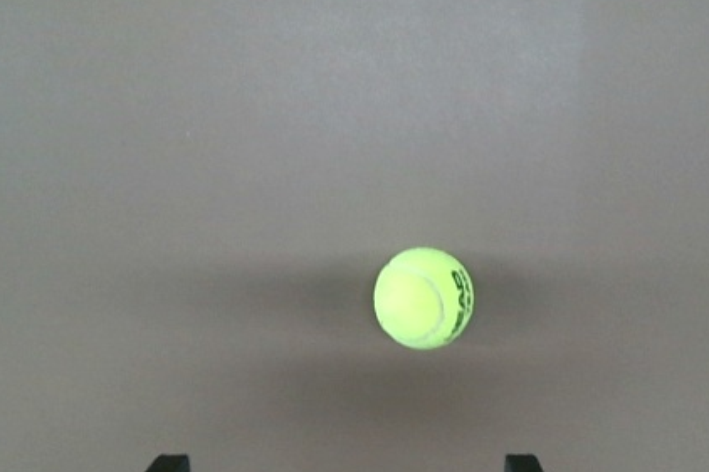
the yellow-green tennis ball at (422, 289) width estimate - 6.3 cm
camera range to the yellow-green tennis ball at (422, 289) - 40.7 cm
